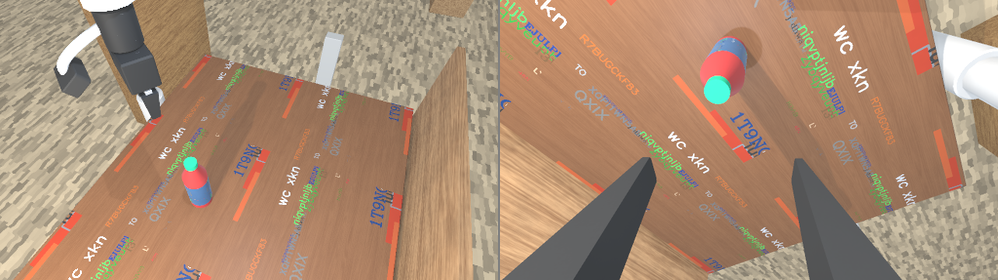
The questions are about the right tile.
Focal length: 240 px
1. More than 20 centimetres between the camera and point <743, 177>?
yes
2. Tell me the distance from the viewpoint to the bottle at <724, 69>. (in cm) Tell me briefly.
Around 28.9 centimetres.
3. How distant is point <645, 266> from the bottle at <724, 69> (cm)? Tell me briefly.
Roughly 62.4 centimetres.
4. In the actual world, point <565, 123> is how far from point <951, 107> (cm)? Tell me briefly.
Approximately 175.1 centimetres.
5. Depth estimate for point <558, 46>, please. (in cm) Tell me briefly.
41.9 centimetres, roughly.
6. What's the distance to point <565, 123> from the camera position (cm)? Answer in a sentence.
It's 50.6 centimetres away.
